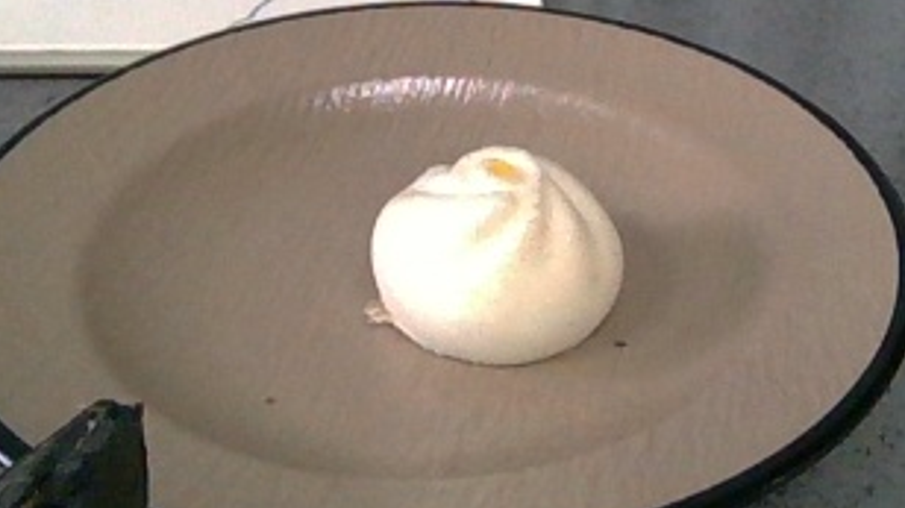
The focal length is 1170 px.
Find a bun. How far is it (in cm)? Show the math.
Location: (500, 254)
Opposite edges: (371, 256), (624, 256)
Size in pixels = 624 − 371 = 253 px
True size ≈ 5.8 cm
Distance from the camera = focal length × true size ÷ size in pixels = 1170 × 5.8 ÷ 253 = 26.8 cm
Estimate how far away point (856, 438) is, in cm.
27.8
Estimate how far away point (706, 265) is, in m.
0.291
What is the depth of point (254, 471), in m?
0.211
